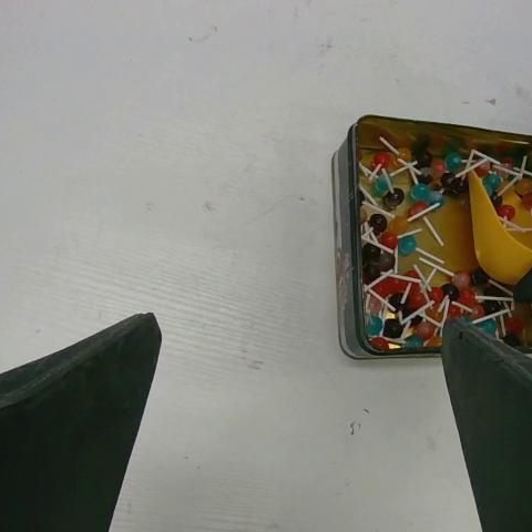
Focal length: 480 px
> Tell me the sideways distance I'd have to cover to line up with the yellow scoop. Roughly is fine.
Right: 15 centimetres.
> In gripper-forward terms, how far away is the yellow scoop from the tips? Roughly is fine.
About 15 centimetres.
